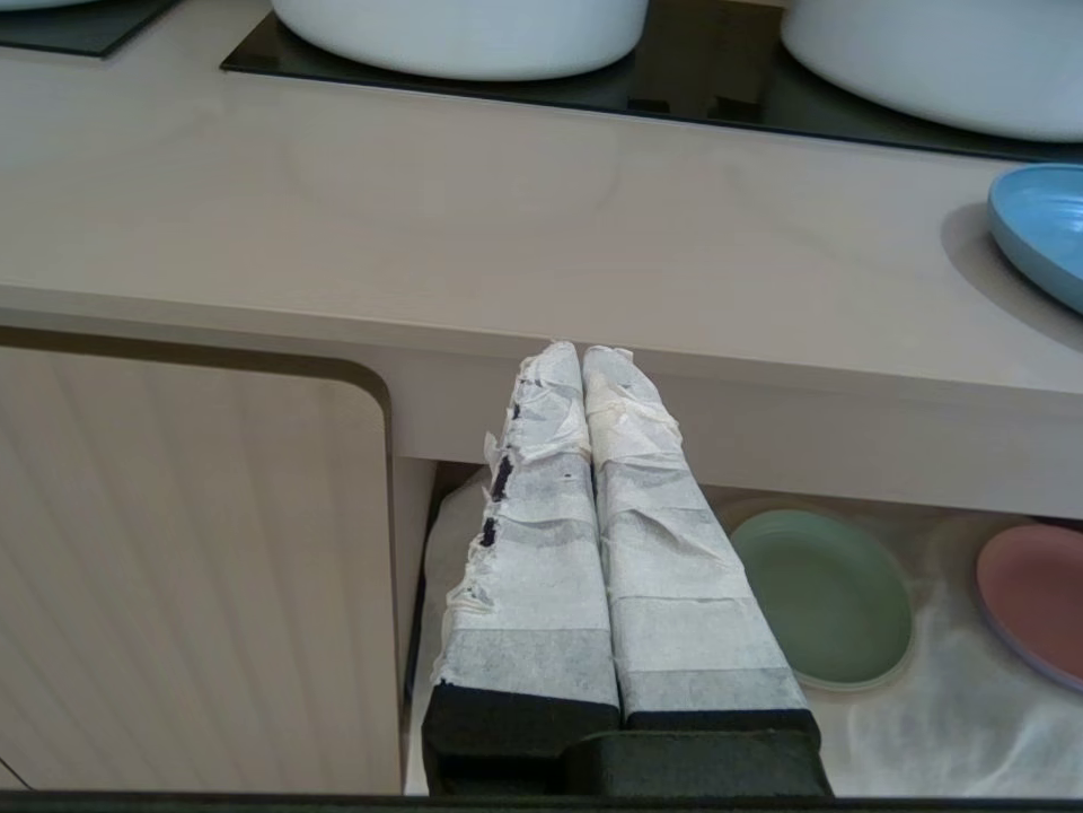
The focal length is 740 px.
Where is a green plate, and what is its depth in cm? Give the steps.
Pixel: (826, 579)
Edge pixels: (790, 510), (878, 684)
Apparent size = sqrt((878 - 790)**2 + (684 - 510)**2) = 195 px
Actual size ~ 19.6 cm
Distance from the camera = focal length * actual size / apparent size = 740 * 19.6 / 195 = 74.4 cm
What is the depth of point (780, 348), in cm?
36.3
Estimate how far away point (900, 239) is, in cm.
46.0
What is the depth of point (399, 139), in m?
0.490
